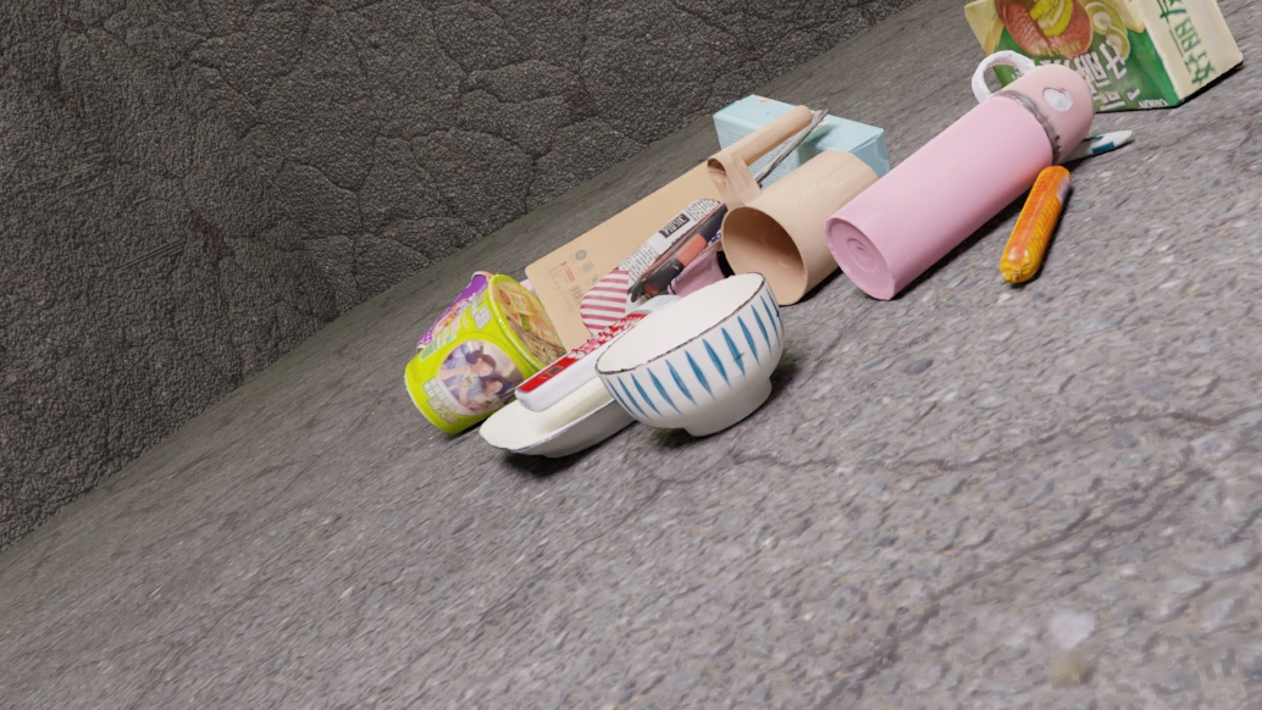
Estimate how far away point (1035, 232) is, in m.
0.656
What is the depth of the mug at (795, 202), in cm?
84.5
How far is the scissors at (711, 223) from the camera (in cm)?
89.9
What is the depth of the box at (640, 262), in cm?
94.2
